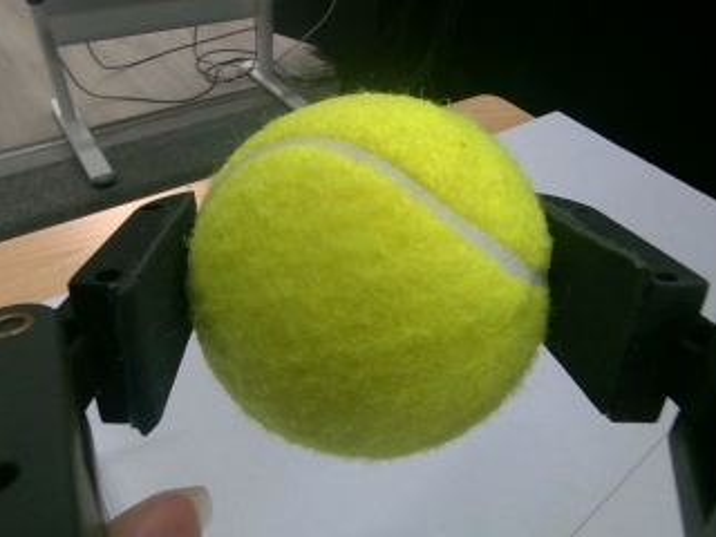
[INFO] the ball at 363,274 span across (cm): 6.7
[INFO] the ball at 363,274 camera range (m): 0.078
